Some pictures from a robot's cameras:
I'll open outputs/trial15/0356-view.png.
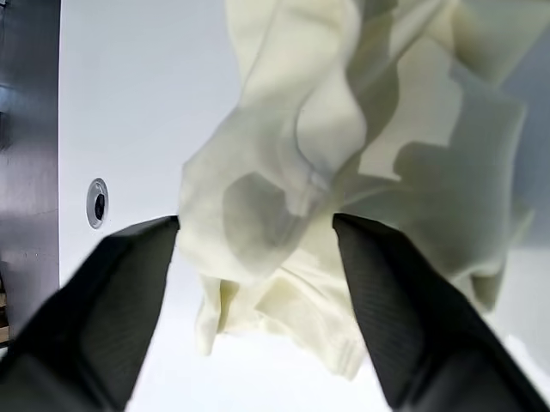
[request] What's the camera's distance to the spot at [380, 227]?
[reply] 0.080 m
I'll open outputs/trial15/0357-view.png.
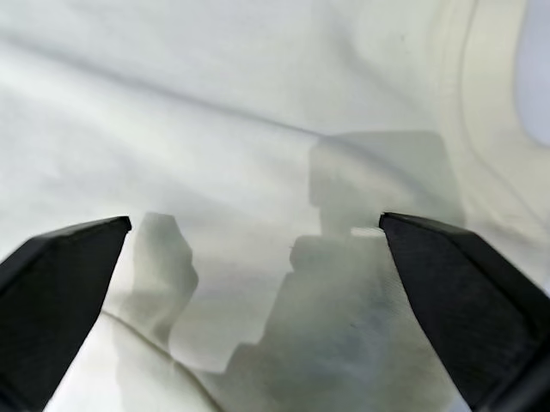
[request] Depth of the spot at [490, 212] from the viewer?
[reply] 0.097 m
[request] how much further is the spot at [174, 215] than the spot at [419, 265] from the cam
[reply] 0.035 m
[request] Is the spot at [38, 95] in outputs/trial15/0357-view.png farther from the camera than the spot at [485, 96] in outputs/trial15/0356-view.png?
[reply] Yes
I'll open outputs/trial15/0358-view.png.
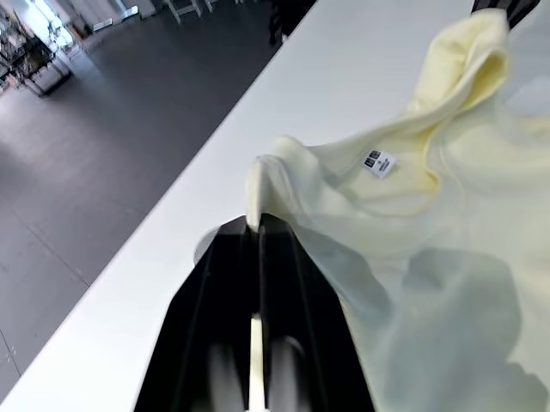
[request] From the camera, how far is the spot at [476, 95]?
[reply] 0.194 m
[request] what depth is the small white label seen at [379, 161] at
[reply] 0.199 m
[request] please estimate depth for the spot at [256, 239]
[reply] 0.084 m
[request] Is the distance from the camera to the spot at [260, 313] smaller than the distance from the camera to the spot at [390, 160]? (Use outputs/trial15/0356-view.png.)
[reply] No
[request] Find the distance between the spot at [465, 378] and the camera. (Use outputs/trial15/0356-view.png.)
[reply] 0.046 m
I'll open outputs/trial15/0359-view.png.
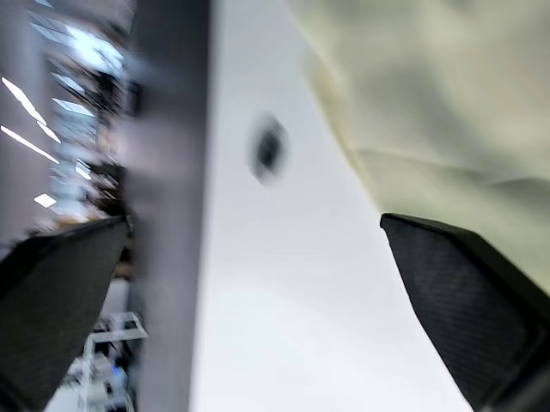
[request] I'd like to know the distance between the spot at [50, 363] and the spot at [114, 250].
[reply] 0.036 m
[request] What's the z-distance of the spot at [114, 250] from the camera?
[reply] 0.087 m
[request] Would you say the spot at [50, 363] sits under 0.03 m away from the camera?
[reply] No
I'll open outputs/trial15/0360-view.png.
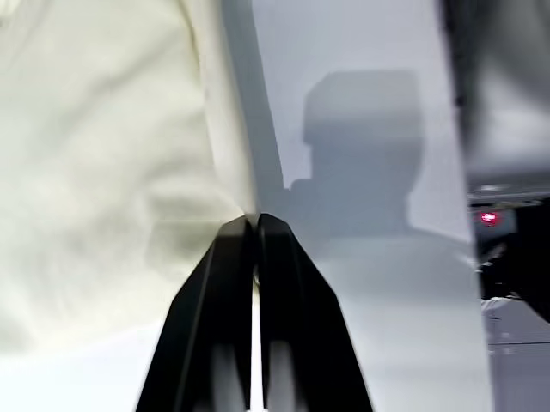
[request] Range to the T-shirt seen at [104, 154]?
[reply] 0.121 m
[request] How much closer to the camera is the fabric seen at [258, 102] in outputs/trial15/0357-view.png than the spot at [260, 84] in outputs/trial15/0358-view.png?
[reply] 0.388 m
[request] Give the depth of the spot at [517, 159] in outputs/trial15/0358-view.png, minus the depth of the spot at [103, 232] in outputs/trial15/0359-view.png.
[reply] 0.111 m
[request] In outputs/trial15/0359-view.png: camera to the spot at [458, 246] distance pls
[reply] 0.061 m
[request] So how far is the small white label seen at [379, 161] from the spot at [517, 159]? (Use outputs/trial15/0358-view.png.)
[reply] 0.101 m
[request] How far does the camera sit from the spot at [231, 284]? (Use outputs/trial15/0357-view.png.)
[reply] 0.106 m
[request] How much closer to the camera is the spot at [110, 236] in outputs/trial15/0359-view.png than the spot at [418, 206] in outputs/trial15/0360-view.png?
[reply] 0.021 m
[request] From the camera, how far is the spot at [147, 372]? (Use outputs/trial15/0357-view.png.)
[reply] 0.099 m
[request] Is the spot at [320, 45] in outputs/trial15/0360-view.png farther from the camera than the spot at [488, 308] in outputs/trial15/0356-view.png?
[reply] Yes
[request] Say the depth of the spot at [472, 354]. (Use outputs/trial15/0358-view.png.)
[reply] 0.148 m
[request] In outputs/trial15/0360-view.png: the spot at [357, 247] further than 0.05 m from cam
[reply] Yes
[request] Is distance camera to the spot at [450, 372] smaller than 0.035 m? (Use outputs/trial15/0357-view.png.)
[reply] No
